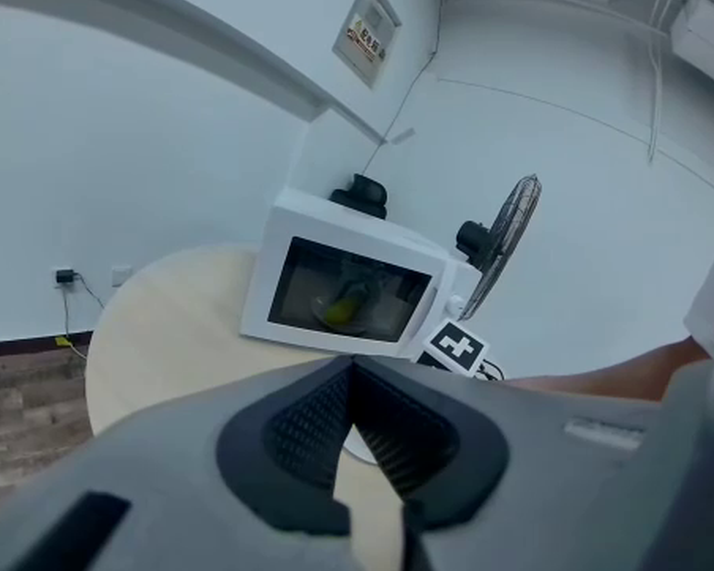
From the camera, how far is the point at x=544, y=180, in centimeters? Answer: The camera is 118.3 cm from the point at x=544, y=180.
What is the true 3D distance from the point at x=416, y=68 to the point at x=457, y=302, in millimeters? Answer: Close to 1937 mm.
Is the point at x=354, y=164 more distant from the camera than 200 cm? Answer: no
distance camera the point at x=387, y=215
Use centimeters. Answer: It's about 174.1 cm away.
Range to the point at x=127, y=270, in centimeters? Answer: 81.9 cm, roughly.
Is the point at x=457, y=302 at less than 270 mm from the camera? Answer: no
